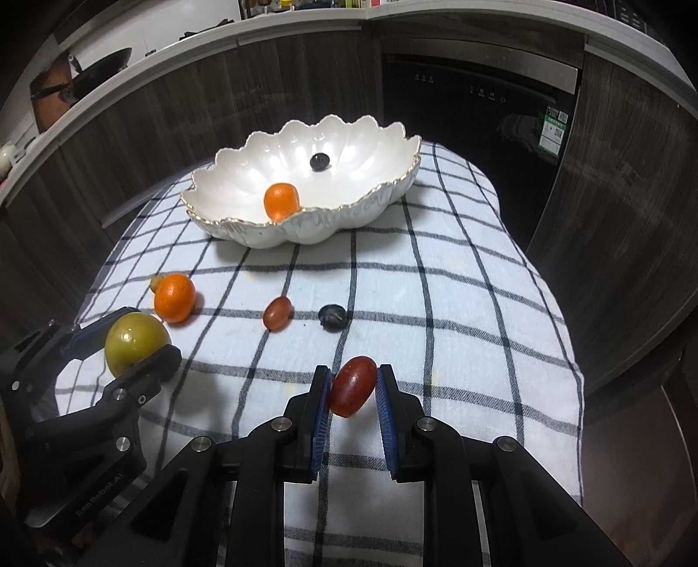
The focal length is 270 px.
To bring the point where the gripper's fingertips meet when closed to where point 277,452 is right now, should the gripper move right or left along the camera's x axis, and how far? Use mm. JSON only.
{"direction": "left", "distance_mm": 23}

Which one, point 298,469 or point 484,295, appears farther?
point 484,295

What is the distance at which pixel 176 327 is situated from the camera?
21.5 cm

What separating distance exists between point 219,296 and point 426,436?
22.7cm

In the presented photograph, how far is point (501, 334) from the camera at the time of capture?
0.589 feet

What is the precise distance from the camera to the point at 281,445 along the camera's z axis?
0.071 meters

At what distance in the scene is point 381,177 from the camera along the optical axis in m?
0.316

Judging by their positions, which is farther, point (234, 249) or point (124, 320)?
point (234, 249)

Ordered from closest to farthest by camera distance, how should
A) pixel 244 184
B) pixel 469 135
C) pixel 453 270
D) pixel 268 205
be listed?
pixel 453 270 < pixel 268 205 < pixel 244 184 < pixel 469 135

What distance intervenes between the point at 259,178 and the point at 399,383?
0.343m

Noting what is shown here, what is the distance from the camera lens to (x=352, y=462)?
141mm

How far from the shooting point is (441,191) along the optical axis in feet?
1.011

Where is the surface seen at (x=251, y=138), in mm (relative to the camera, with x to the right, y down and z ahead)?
(-159, -253, 343)

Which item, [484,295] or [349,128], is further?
[349,128]

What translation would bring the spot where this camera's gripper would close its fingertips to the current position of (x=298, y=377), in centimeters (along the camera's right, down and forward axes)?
(-3.9, 1.7, 5.1)

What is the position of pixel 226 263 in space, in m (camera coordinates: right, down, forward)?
(-0.135, -0.040, 0.264)

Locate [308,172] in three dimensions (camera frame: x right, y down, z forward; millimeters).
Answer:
(-66, -186, 358)

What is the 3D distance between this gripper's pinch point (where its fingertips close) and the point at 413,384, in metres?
0.059

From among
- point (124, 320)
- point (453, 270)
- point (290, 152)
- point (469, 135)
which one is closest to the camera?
point (124, 320)

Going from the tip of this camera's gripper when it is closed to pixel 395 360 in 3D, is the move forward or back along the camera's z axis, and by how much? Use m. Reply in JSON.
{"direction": "forward", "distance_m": 0.053}

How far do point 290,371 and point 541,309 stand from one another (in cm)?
21.0

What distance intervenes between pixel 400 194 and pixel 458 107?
440mm

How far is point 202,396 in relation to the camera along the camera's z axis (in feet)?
0.566

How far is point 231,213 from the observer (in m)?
0.300

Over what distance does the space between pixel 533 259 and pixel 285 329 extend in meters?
0.523

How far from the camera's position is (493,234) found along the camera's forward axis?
24.9 cm

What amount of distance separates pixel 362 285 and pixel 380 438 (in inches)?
4.97
